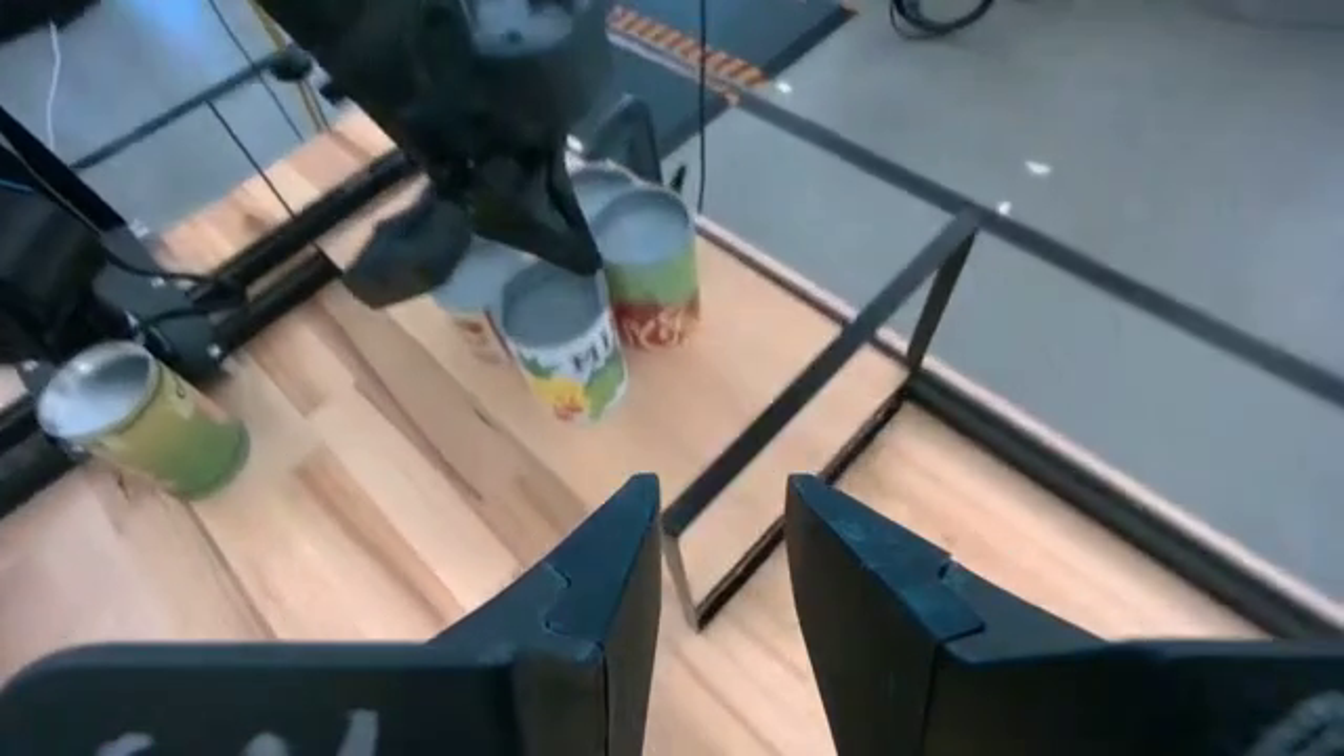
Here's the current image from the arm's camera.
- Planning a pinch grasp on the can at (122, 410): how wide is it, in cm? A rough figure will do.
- The can at (122, 410) measures 7 centimeters across.
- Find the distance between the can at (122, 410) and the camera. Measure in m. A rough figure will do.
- The can at (122, 410) lies at roughly 0.41 meters from the camera.
